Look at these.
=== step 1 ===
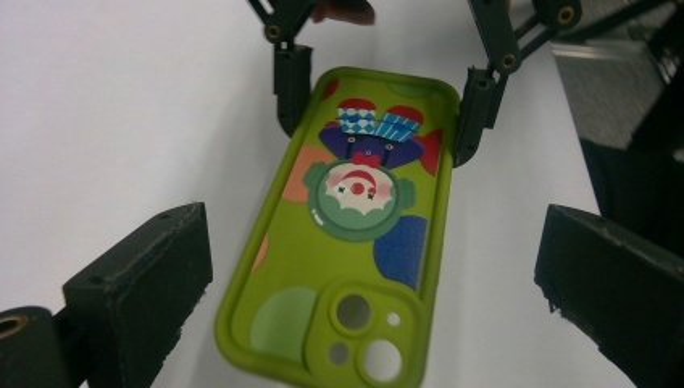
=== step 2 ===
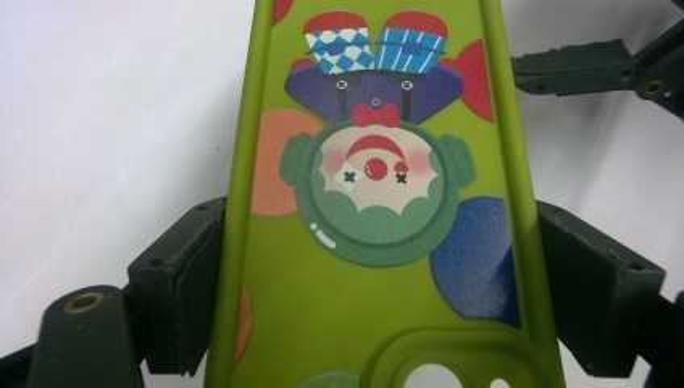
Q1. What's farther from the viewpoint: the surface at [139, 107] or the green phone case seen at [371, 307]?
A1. The surface at [139, 107].

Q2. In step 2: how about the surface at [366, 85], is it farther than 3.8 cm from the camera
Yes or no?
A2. Yes.

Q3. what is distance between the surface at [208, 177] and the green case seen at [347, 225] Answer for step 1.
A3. 12.3 cm.

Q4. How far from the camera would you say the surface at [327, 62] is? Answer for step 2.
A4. 9.0 cm.

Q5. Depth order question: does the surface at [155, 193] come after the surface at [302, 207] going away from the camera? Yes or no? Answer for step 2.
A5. Yes.

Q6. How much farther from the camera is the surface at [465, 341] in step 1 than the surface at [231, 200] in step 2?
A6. 10.1 cm.

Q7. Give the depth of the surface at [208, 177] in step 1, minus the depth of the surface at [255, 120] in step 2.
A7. 13.9 cm.

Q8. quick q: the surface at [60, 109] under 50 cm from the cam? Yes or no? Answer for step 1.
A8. Yes.

